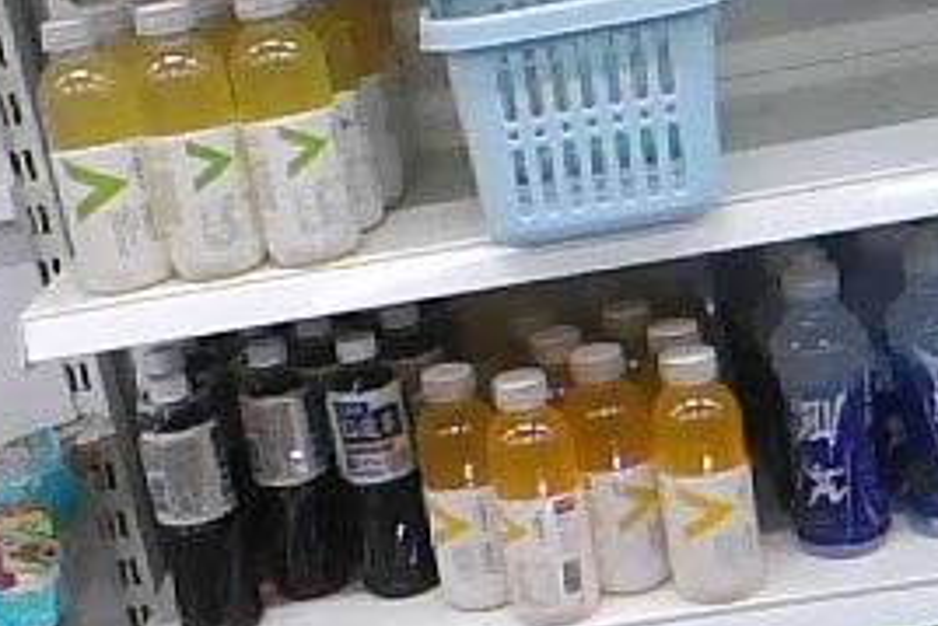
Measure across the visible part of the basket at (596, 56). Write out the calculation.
True size ≈ 16.1 cm
Edge pixels: (454, 84), (712, 35)
Apparent size = √((712 − 454)² + (84 − 35)²) = 263 px
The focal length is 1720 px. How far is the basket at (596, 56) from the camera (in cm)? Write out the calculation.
Depth = focal length × true size ÷ apparent size = 1720 × 16.1 ÷ 263 = 105.3 cm
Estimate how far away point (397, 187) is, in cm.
128.4
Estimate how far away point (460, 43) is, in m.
1.048
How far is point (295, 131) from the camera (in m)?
1.123
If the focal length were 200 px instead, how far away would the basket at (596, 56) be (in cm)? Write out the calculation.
Depth = focal length × true size ÷ apparent size = 200 × 16.1 ÷ 263 = 12.2 cm
